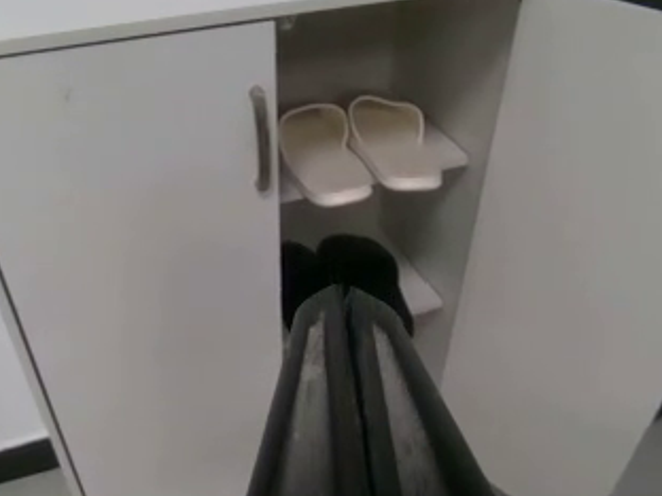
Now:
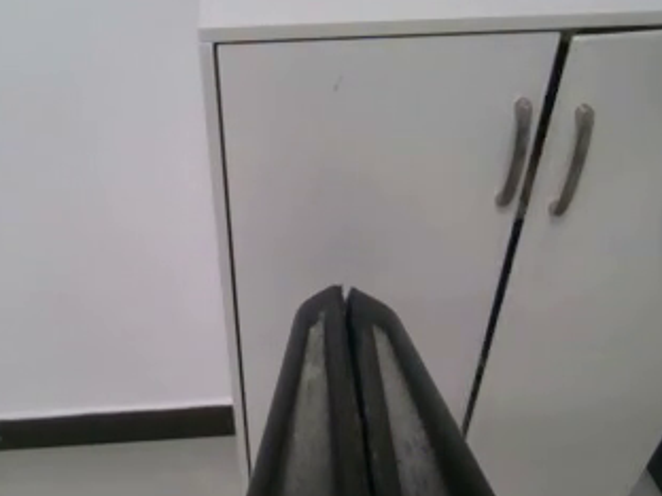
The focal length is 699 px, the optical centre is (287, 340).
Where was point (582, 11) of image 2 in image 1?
[288, 0]
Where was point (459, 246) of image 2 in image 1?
[232, 238]
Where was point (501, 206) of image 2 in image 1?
[262, 191]
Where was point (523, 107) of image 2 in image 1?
[257, 94]
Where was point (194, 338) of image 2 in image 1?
[10, 374]
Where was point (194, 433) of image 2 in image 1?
[34, 472]
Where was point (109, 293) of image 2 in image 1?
out of view
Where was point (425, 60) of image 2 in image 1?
[148, 61]
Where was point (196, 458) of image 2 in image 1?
out of view
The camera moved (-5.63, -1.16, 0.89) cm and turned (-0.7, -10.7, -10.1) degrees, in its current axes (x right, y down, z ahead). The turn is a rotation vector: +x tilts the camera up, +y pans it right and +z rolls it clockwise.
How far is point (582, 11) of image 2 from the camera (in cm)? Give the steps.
Match in image 1: (288, 0)
Lens distortion: small
With the camera's turn undone = (288, 0) rotated by (0.7, 10.7, 10.1) degrees = (483, -2)
Disparity in x = 483 - 582 = -99 px
Pixels from centre = 483 - 287 = 196 px
Depth = (focal length * move right - pixels from centre * move ahead) / disparity = (699 * (-5.63) - 196 * 0.89) / (-99) = (-3935.37 - 174.44) / (-99) = -4109.81 / (-99) = 41.5 cm
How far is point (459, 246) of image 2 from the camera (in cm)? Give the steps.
Match in image 1: (232, 238)
Lens distortion: small
With the camera's turn undone = (232, 238) rotated by (0.7, 10.7, 10.1) degrees = (382, 232)
Disparity in x = 382 - 459 = -77 px
Pixels from centre = 382 - 287 = 95 px
Depth = (focal length * move right - pixels from centre * move ahead) / disparity = (699 * (-5.63) - 95 * 0.89) / (-77) = (-3935.37 - 84.55) / (-77) = -4019.92 / (-77) = 52.2 cm
